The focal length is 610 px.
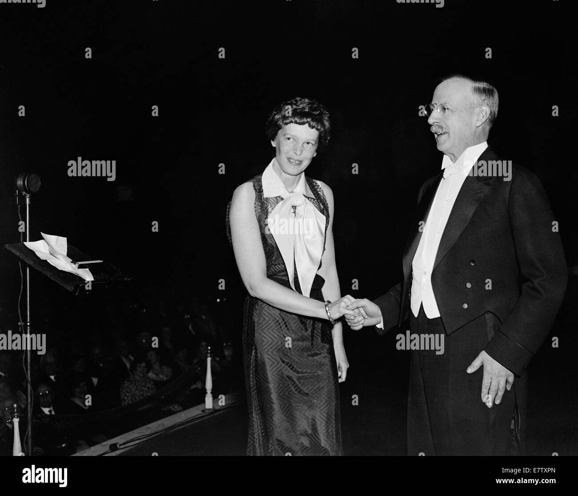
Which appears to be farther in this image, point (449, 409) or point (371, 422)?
point (371, 422)

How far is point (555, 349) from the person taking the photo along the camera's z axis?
374cm

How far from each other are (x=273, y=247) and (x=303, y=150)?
0.53m

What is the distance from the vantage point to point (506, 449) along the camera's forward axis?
277 cm

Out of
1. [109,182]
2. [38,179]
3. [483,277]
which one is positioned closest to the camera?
[483,277]

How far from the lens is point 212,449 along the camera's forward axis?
12.1 ft

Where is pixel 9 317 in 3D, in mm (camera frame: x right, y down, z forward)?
(-1687, 421, 3676)

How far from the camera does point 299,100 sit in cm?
320

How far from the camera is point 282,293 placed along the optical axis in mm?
2949

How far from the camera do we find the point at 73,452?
12.0 feet

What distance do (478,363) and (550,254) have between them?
56 cm

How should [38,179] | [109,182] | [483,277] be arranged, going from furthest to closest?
1. [109,182]
2. [38,179]
3. [483,277]

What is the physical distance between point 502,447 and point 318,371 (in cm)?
90

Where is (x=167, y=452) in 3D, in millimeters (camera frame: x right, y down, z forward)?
(-736, 1243, 3701)

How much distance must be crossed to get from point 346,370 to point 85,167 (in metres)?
2.02

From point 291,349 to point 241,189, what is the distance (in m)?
0.83

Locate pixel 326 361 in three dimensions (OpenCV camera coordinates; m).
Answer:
(0.19, 0.57, 3.04)

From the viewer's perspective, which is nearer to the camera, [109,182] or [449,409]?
[449,409]

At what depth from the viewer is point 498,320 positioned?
2752 mm

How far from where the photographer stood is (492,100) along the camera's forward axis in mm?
2934

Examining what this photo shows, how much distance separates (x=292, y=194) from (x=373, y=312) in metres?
0.75

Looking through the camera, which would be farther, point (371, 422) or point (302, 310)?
point (371, 422)

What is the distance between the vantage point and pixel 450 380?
2.80 metres
